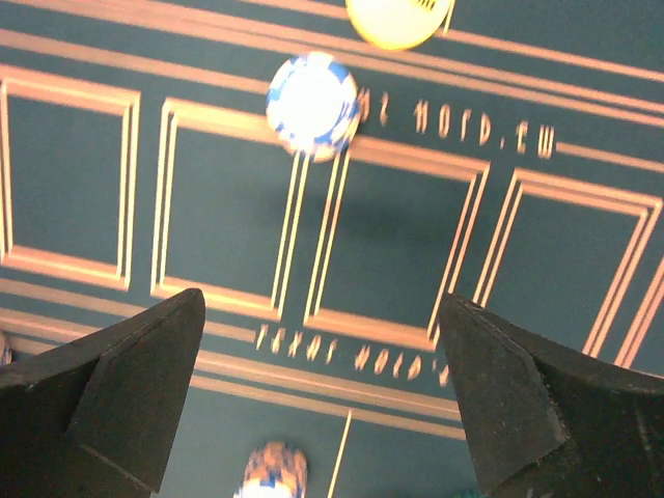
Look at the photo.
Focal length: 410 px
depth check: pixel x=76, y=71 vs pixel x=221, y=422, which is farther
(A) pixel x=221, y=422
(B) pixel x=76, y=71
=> A
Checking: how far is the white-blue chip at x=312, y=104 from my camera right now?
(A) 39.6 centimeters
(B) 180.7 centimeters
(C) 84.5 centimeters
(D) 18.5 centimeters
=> D
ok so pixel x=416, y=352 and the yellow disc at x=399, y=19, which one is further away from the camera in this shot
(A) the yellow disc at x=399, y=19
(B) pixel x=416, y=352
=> B
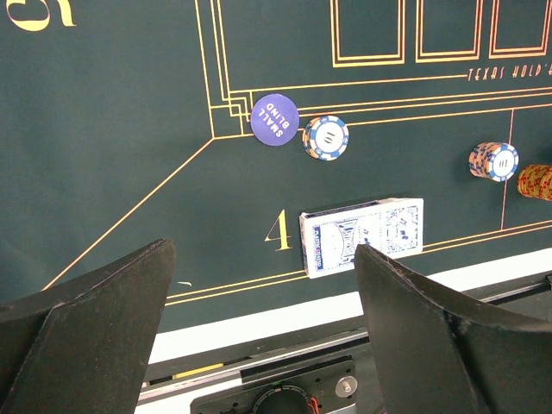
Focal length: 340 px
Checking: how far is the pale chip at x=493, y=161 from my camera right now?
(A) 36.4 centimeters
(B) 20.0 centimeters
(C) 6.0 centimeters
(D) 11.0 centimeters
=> A
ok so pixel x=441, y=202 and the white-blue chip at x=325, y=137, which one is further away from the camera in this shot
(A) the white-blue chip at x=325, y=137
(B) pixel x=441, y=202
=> B
